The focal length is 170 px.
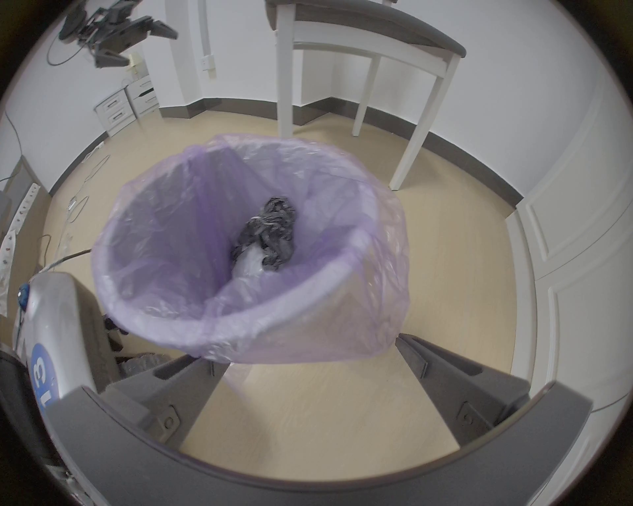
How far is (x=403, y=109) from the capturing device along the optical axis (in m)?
0.614

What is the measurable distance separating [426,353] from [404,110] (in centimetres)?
99.8

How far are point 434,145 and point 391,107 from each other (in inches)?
11.21

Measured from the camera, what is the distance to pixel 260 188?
21.8 centimetres

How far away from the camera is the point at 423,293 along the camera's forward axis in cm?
34.7

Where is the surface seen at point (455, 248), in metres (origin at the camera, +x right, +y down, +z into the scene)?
(0.406, -0.013, 0.413)

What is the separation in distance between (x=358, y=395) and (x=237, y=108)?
1295 mm

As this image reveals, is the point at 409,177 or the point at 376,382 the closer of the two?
the point at 376,382

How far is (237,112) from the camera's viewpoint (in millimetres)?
755

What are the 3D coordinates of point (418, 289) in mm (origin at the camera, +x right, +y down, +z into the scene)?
(234, 82, 351)

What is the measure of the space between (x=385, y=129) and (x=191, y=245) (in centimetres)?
99.0

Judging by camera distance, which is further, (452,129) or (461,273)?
(452,129)

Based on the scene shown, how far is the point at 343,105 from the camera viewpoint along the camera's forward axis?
28.92 inches

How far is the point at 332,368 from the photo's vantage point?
0.888ft

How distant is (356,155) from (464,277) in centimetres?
54.6

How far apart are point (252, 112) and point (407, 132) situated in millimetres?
820

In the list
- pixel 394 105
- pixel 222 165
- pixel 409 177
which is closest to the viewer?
pixel 222 165

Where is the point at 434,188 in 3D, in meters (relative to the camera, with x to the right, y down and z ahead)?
(0.444, -0.241, 0.536)

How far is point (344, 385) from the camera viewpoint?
0.838 ft

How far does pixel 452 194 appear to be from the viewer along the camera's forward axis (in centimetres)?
53.8

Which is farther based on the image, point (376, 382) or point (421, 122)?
point (421, 122)

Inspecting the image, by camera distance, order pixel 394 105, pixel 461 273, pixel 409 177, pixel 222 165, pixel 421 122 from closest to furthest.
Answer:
pixel 222 165 → pixel 421 122 → pixel 461 273 → pixel 409 177 → pixel 394 105

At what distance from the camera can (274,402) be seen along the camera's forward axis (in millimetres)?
232
